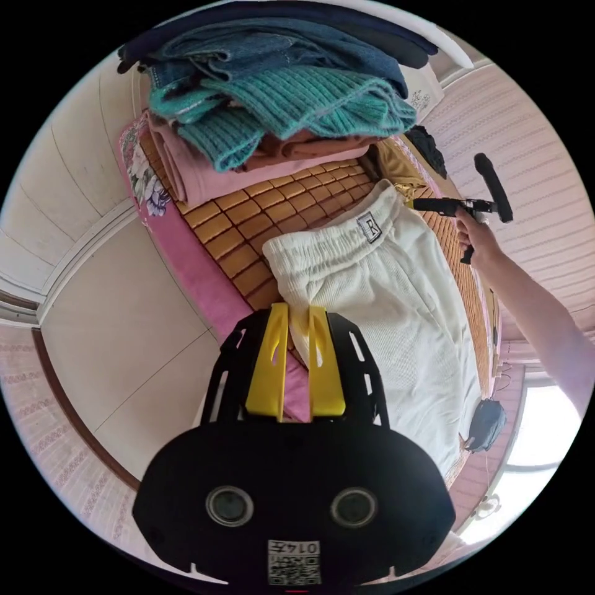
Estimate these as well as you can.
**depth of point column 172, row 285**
0.554 m

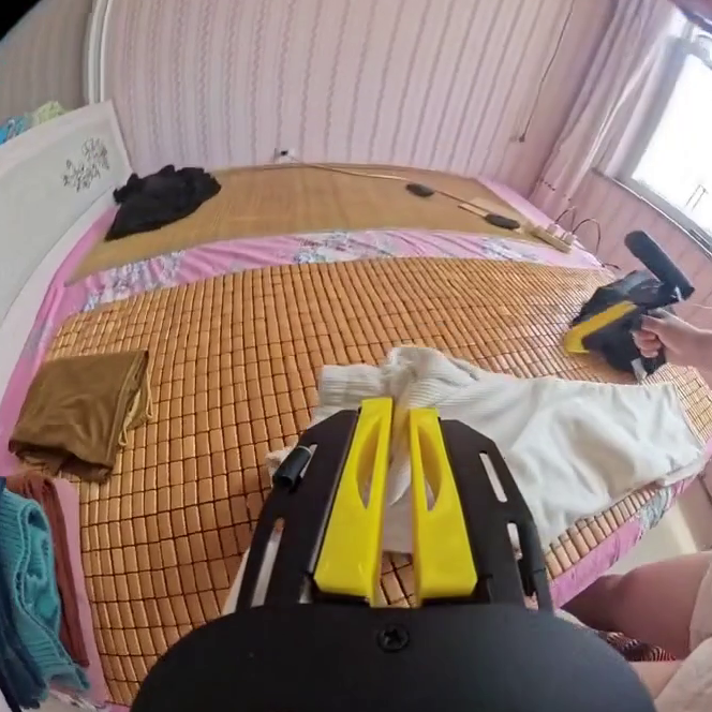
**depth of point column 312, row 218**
0.964 m

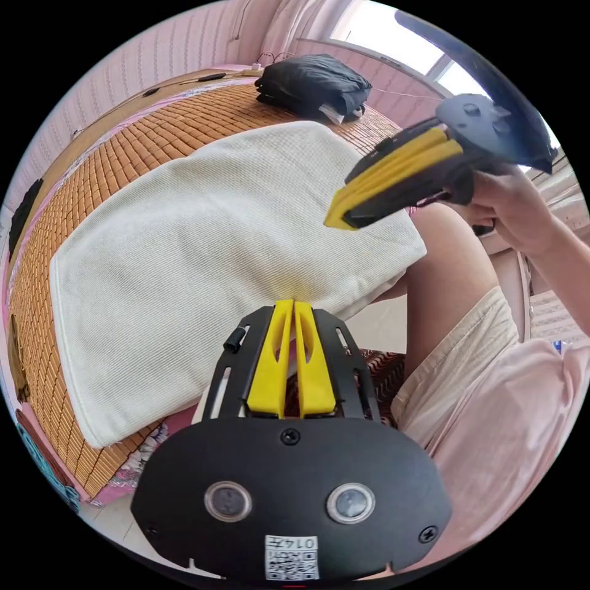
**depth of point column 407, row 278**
0.283 m

